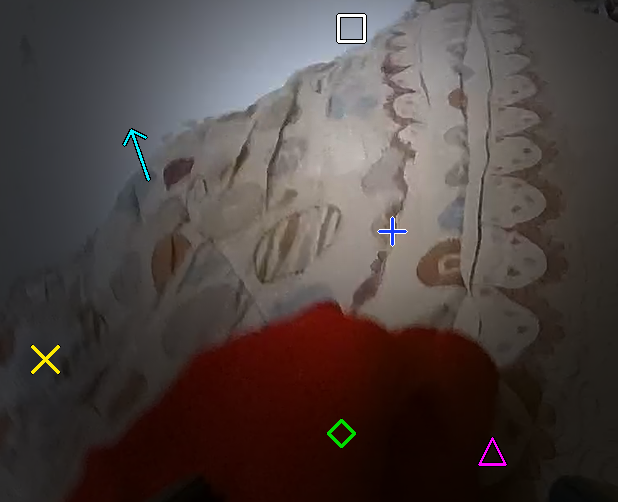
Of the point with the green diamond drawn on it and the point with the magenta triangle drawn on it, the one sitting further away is the point with the magenta triangle drawn on it.
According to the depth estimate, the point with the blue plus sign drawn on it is 39 cm from the camera.
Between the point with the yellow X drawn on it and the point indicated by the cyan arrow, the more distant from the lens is the point indicated by the cyan arrow.
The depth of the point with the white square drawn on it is 135 cm.
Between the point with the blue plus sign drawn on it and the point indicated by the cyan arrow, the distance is 130 cm.
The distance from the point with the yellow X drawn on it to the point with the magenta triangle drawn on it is 60 cm.
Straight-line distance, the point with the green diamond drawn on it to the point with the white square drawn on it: 136 cm.
